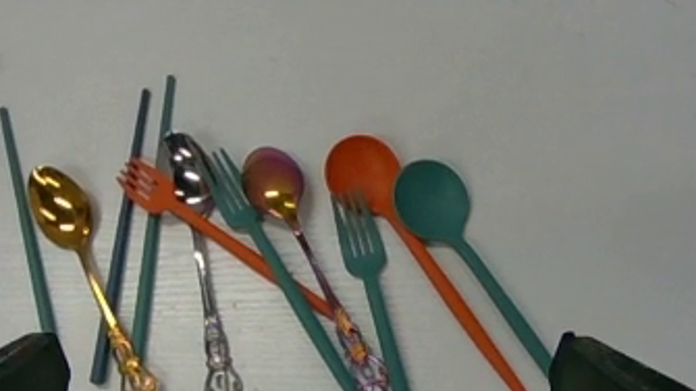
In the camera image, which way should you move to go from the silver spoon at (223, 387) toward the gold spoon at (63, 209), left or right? Left.
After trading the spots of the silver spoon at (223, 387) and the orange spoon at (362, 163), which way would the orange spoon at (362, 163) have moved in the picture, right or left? Left.
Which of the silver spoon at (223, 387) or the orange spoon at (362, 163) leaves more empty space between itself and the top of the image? The silver spoon.
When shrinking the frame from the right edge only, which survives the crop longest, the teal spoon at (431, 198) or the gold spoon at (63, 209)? The gold spoon.
